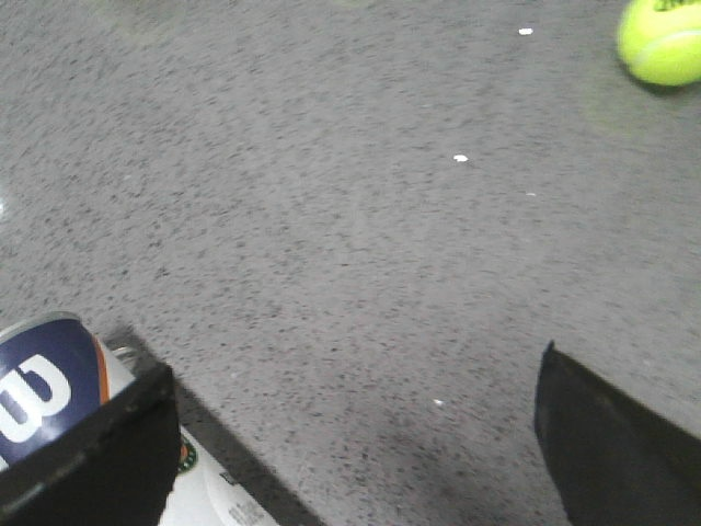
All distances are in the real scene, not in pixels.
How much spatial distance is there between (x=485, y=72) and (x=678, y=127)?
0.13 metres

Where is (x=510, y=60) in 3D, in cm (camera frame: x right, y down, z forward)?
(11.7, -13.5, 38.7)

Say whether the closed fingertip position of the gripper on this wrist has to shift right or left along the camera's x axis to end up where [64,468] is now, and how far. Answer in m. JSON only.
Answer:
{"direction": "left", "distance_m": 0.043}

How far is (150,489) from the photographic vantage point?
0.10m

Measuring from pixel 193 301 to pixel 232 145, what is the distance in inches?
4.34

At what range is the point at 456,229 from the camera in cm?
34.3

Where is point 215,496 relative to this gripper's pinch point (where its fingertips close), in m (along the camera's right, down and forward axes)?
(-0.061, 0.077, 0.124)

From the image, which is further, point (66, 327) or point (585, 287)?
point (585, 287)

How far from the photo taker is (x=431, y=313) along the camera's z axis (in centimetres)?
32.4

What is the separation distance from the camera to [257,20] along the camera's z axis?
1.318 ft

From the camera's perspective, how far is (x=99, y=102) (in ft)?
1.24

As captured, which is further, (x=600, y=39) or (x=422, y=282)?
(x=600, y=39)

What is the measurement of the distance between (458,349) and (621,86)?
22.2 centimetres

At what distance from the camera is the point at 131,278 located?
33.4 cm

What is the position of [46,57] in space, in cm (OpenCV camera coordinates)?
(-21.6, -13.9, 39.2)

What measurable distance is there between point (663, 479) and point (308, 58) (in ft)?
1.20

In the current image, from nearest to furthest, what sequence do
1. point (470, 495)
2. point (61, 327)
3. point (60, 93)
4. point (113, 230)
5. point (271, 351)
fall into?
point (61, 327) → point (470, 495) → point (271, 351) → point (113, 230) → point (60, 93)

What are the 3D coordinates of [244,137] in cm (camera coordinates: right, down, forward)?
(-7.0, -7.7, 36.8)

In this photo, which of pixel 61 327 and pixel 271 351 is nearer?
pixel 61 327

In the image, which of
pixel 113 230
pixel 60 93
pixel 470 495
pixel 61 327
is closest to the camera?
pixel 61 327

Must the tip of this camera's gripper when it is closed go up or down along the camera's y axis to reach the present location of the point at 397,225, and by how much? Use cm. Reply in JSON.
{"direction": "up", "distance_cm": 4.8}

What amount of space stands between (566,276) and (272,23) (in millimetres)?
273

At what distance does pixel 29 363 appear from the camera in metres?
0.22

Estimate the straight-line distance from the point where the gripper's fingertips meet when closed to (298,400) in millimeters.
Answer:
201

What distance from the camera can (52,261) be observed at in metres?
0.34

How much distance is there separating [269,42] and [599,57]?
0.24m

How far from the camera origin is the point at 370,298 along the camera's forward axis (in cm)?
32.7
